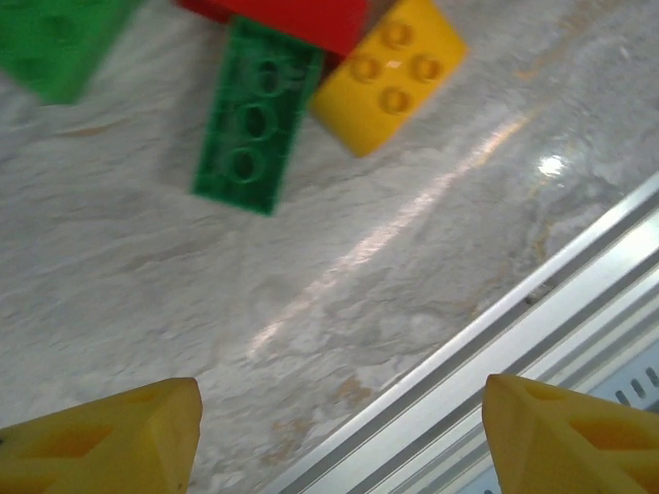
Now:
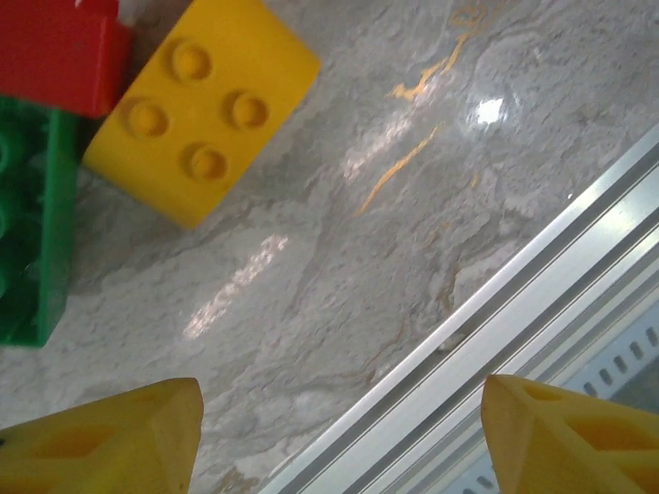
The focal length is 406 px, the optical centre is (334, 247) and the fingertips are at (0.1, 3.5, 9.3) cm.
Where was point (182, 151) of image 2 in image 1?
[383, 91]
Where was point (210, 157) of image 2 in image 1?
[399, 97]
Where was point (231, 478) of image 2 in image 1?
[350, 384]
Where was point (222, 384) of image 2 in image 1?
[360, 293]
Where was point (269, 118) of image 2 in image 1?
[440, 74]
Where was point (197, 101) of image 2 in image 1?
[398, 59]
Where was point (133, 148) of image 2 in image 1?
[353, 87]
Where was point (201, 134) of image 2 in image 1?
[396, 80]
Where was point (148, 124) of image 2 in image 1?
[366, 72]
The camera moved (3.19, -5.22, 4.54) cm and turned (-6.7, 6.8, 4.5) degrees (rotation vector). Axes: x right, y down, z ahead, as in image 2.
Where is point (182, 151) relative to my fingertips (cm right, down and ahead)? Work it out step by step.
Same point in image 1: (383, 91)
Lens distortion: small
Corrected for the turn = (383, 91) rotated by (6.7, -6.8, -4.5) degrees = (321, 33)
Disparity in x = 321 − 182 = 139 px
Pixels from centre = 321 − 334 = -13 px
Depth = (focal length × move right − pixels from centre × move ahead) ÷ disparity = (406 × 3.19 − (-13) × 4.54) ÷ 139 = (1295.14 − (-59.02)) ÷ 139 = 1354.16 ÷ 139 = 9.7 cm
Right of the camera = (x − centre x) × depth ÷ focal length = (182 − 334) × 9.7 ÷ 406 = -3.6 cm
Down from the camera = (y − centre y) × depth ÷ focal length = (151 − 247) × 9.7 ÷ 406 = -2.3 cm
From the fingertips = (right, down, depth) − fingertips = (-3.6, -2.3, 9.7) − (0.1, 3.5, 9.3) = (-3.7, -5.8, 0.4) cm
Would closing now pinch that exact spot? no
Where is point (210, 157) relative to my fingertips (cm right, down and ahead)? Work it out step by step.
Same point in image 1: (399, 97)
Lens distortion: small
Corrected for the turn = (399, 97) rotated by (6.7, -6.8, -4.5) degrees = (338, 39)
Disparity in x = 338 − 210 = 128 px
Pixels from centre = 338 − 334 = 4 px
Depth = (focal length × move right − pixels from centre × move ahead) ÷ disparity = (406 × 3.19 − 4 × 4.54) ÷ 128 = (1295.14 − 18.16) ÷ 128 = 1276.98 ÷ 128 = 10.0 cm
Right of the camera = (x − centre x) × depth ÷ focal length = (210 − 334) × 10.0 ÷ 406 = -3.1 cm
Down from the camera = (y − centre y) × depth ÷ focal length = (157 − 247) × 10.0 ÷ 406 = -2.2 cm
From the fingertips = (right, down, depth) − fingertips = (-3.1, -2.2, 10.0) − (0.1, 3.5, 9.3) = (-3.2, -5.7, 0.7) cm
Would closing now pinch that exact spot? no
